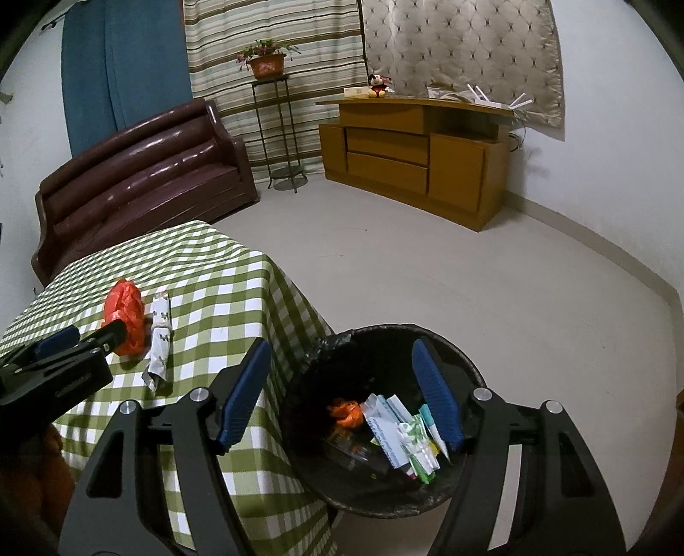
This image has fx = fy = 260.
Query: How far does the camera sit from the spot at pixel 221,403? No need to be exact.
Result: Roughly 7 cm from the viewpoint.
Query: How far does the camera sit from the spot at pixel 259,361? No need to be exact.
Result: Roughly 10 cm from the viewpoint.
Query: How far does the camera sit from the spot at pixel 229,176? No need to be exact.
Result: Roughly 166 cm from the viewpoint.
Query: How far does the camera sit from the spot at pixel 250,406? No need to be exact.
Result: Roughly 8 cm from the viewpoint.
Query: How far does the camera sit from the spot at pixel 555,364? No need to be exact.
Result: Roughly 66 cm from the viewpoint.
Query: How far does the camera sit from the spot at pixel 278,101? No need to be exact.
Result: Roughly 169 cm from the viewpoint.
